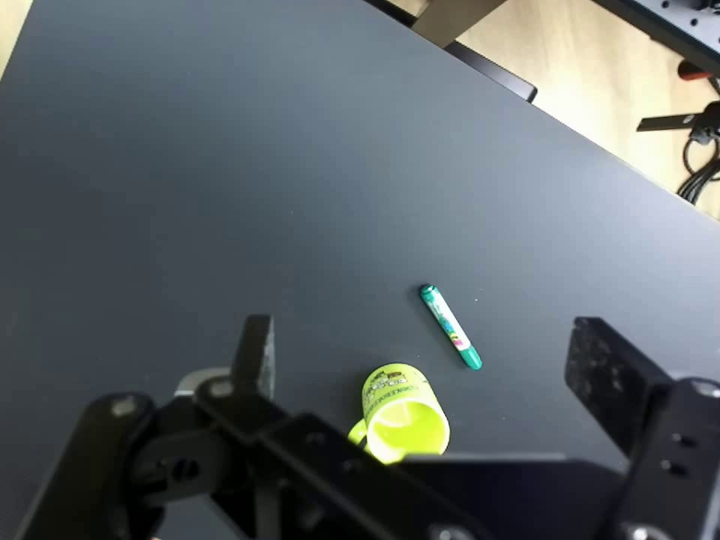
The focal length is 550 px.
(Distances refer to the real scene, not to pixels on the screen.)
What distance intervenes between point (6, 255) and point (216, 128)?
0.930 feet

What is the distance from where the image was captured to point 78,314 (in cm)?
62.6

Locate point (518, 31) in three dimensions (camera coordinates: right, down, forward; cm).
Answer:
(36.7, -55.5, 131.6)

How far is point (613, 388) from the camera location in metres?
0.140

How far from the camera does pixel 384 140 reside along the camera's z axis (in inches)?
23.90

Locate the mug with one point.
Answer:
[397,404]

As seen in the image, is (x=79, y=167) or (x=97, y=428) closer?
(x=97, y=428)

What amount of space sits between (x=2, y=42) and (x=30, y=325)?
0.955m

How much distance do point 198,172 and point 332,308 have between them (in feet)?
0.712

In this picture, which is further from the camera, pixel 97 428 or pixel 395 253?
pixel 395 253

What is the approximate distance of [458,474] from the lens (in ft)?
0.311

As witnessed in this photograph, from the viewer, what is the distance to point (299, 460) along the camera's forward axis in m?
0.086

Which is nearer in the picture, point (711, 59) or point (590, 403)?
point (590, 403)

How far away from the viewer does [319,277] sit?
0.637 m

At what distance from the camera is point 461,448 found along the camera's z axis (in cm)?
70.2

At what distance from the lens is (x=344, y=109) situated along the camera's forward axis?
59.7 centimetres

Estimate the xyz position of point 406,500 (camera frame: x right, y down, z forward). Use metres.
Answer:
(0.006, 0.032, 0.076)

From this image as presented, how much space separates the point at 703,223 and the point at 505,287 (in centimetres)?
23.1
